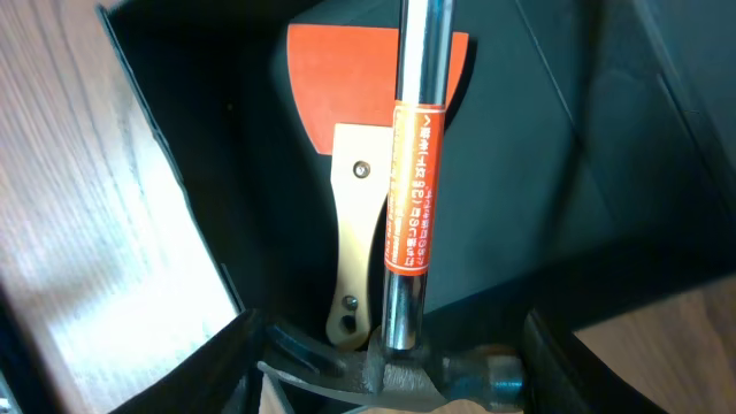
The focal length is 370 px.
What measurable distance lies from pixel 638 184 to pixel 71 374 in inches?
14.54

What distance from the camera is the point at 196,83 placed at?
7.75 inches

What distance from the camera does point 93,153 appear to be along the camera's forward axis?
0.806 ft

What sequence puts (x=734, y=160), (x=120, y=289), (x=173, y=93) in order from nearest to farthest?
(x=734, y=160)
(x=173, y=93)
(x=120, y=289)

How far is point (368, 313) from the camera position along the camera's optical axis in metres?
0.213

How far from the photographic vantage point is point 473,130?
21.1cm

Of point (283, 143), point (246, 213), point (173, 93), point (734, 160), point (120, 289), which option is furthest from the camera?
point (120, 289)

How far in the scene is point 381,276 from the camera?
0.221 m

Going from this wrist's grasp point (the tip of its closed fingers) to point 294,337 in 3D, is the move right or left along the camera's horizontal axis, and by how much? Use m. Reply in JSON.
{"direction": "left", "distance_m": 0.017}

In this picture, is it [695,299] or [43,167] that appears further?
[43,167]

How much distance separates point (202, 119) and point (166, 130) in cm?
3.6

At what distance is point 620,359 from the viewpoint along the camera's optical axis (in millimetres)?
212

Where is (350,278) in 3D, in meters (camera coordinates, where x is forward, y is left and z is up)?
(0.214, 0.008, -0.042)

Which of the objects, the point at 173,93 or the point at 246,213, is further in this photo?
the point at 246,213

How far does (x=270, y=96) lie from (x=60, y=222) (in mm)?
174

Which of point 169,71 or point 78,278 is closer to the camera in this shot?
point 169,71

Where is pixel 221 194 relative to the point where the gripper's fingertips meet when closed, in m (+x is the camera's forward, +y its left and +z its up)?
(0.082, 0.068, 0.040)

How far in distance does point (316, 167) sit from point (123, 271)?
15.3 centimetres

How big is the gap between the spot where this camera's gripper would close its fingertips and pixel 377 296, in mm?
127

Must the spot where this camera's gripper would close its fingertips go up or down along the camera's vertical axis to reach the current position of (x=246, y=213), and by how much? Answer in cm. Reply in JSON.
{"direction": "up", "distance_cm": 3.1}

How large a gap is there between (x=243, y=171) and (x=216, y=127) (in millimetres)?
28

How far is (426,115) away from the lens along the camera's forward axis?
0.069 meters

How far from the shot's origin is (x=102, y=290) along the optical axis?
9.96 inches

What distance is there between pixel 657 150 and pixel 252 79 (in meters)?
0.207

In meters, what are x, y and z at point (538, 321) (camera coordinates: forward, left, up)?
(0.078, -0.037, -0.024)

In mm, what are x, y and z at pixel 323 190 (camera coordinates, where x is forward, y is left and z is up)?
(223, 24, 9)

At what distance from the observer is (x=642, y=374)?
211 millimetres
